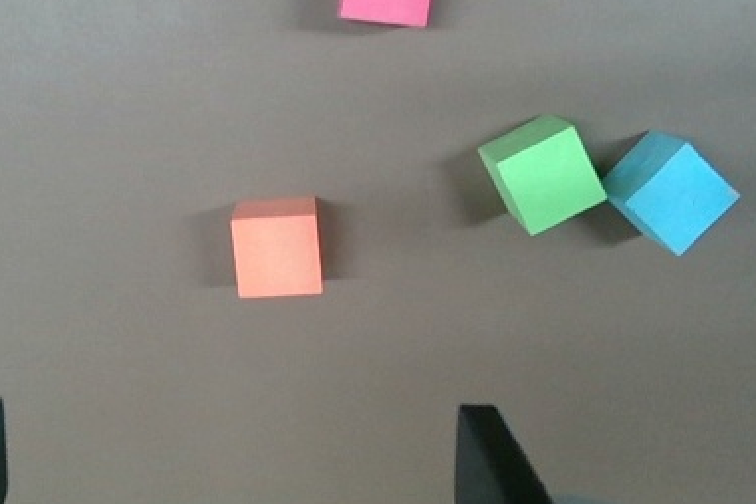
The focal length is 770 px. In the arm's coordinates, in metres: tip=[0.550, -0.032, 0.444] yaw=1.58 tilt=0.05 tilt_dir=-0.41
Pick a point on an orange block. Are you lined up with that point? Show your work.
Orange block: pixel (276, 249)
Spot straight below the gripper: (279, 155)
Gap right in the image ≈ -0.003 m
Gap up in the image ≈ -0.061 m
Image right, in the arm's axes = (cos(yaw), sin(yaw)) = (cos(1.58), sin(1.58)) = (-0.009, 1.000)
Image up, in the arm's axes = (-sin(yaw), cos(yaw)) = (-1.000, -0.009)
Move = gap right × image right + gap up × image up = -0.003 × (-0.009, 1.000) + (-0.061) × (-1.000, -0.009) = (0.061, -0.002) m
Target = tip + move = (0.550, -0.032) + (0.061, -0.002) = (0.611, -0.034) m
Length of the move = √(0.061² + (-0.002)²) = 0.061 m
Lined up (within 0.02 m)? 0.061 ≥ 0.02, so no
